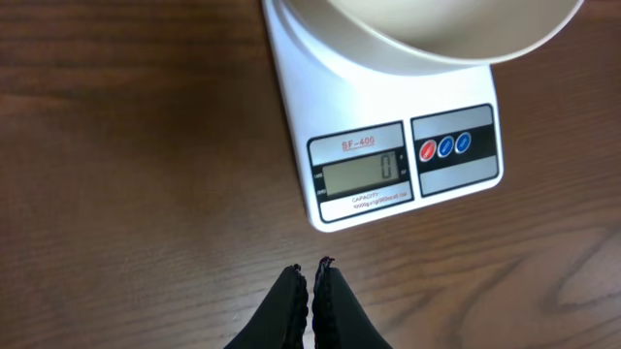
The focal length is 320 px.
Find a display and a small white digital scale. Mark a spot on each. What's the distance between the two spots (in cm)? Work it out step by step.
Display: pixel (367, 171), depth ≈ 20.5 cm
Small white digital scale: pixel (395, 135), depth ≈ 20.8 cm
Difference in the image plane ≈ 3.0 cm
Depth difference = 20.8 − 20.5 = 0.3 cm
Total distance = √(difference in the image plane² + depth difference²) = √(3.0² + 0.3²) = 3.0 cm
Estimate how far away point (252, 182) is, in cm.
20.6
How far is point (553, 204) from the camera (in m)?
0.261
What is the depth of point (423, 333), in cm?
22.9
